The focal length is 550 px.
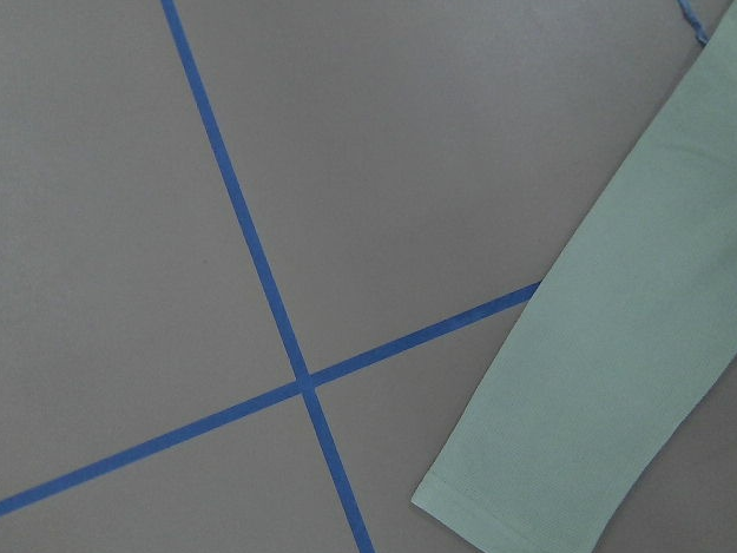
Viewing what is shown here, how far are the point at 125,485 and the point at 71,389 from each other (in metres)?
0.08

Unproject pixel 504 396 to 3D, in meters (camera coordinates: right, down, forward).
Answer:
(0.098, 0.087, 0.396)

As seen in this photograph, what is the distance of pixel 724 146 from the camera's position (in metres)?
0.43

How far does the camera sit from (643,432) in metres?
0.39

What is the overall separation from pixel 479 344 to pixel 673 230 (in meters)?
0.17

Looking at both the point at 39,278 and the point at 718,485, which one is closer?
the point at 718,485

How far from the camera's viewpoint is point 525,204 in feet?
1.39

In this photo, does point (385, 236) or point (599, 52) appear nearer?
point (385, 236)

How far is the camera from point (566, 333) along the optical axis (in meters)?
0.40

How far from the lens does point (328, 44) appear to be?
0.45 m

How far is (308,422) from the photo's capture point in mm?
394

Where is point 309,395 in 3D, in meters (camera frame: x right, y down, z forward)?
(-0.043, 0.086, 0.398)

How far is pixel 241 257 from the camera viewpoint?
416 millimetres

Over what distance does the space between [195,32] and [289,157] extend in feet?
0.44

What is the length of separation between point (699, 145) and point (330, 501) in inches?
15.41

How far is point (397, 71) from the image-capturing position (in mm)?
444

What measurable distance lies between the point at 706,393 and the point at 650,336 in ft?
0.18

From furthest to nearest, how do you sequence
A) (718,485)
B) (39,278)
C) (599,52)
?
(599,52) → (39,278) → (718,485)

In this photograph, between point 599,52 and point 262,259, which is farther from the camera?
point 599,52

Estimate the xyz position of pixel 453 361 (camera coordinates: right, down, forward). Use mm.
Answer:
(62, 62, 402)

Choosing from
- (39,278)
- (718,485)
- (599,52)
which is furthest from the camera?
(599,52)

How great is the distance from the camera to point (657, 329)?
404 millimetres

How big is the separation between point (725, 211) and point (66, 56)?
538 mm
